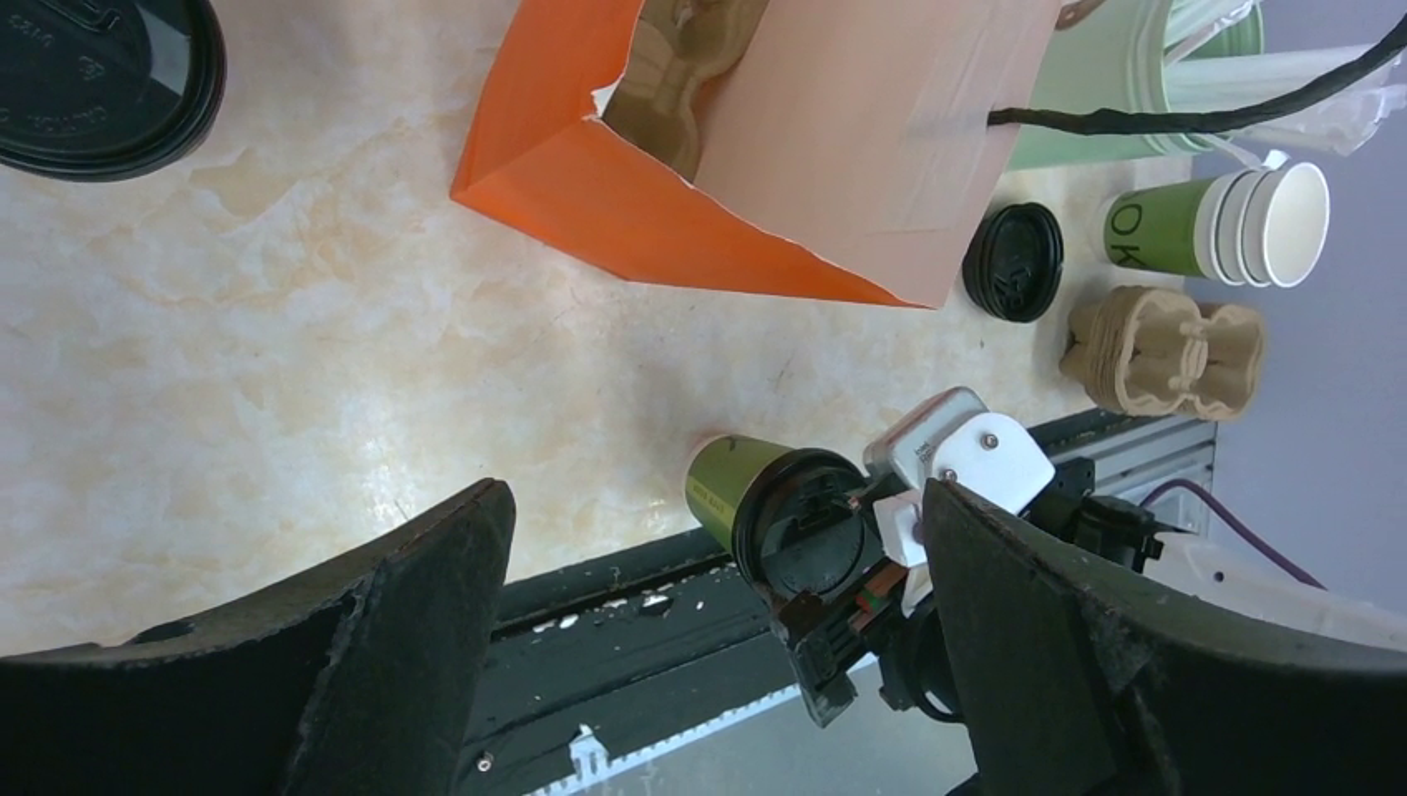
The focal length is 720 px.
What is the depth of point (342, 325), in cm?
37.3
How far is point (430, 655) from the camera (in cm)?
10.3
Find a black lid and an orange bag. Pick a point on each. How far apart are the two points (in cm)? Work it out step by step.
Black lid: pixel (1012, 257), depth ≈ 56.7 cm
Orange bag: pixel (833, 203), depth ≈ 27.8 cm
Offset across the image ≈ 19.4 cm
Depth offset = 56.7 - 27.8 = 28.9 cm
Distance = sqrt(offset across the image^2 + depth offset^2) = sqrt(19.4^2 + 28.9^2) = 34.8 cm
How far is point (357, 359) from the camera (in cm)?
38.0
